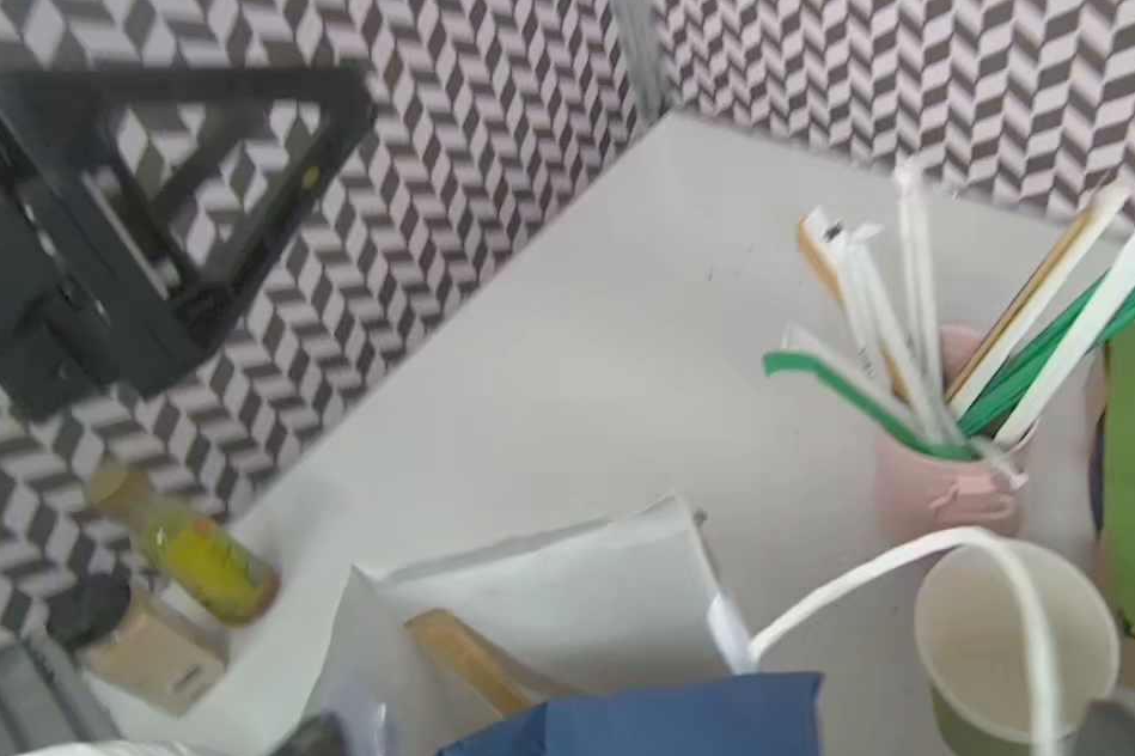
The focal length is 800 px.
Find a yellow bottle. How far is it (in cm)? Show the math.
Location: (189, 548)
Edge pixels: (93, 473), (266, 609)
Size in pixels = sqrt((266 - 93)^2 + (609 - 473)^2) = 220 px
Actual size ≈ 14.2 cm
Depth = focal length * actual size / size in pixels = 800 * 14.2 / 220 = 51.6 cm
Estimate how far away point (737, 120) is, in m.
0.836
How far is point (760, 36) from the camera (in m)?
0.754
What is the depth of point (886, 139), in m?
0.729
